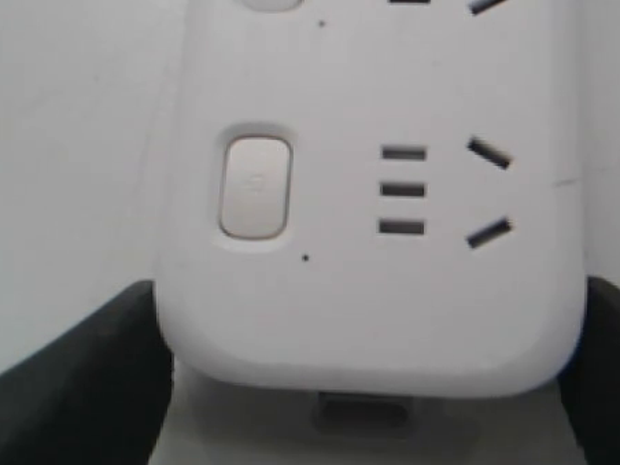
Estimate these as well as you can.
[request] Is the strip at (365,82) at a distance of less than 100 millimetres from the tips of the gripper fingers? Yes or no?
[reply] yes
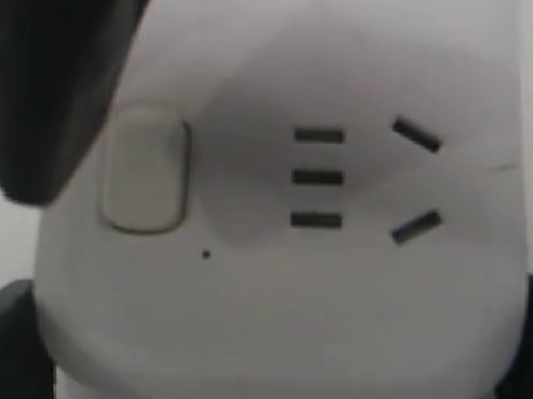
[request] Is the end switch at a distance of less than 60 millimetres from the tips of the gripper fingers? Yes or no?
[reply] yes
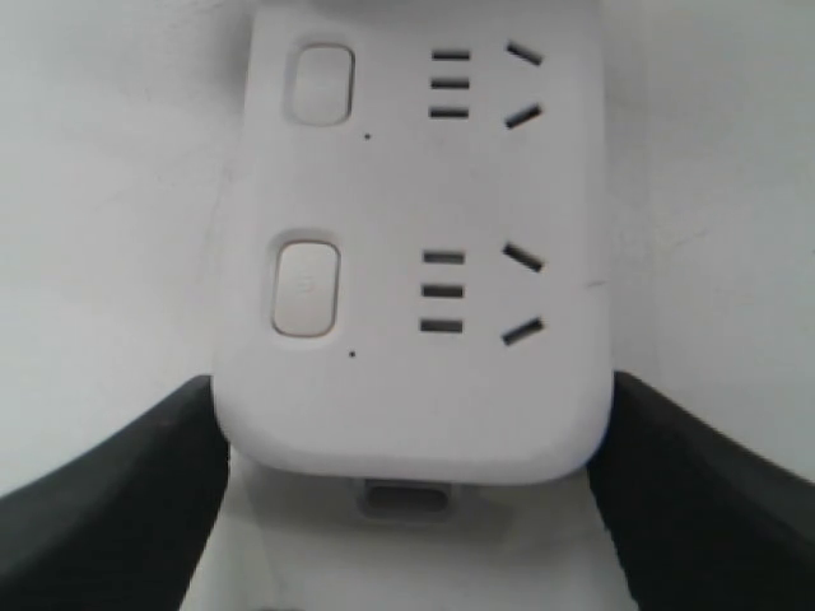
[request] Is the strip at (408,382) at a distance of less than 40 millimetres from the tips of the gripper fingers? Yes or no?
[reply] yes
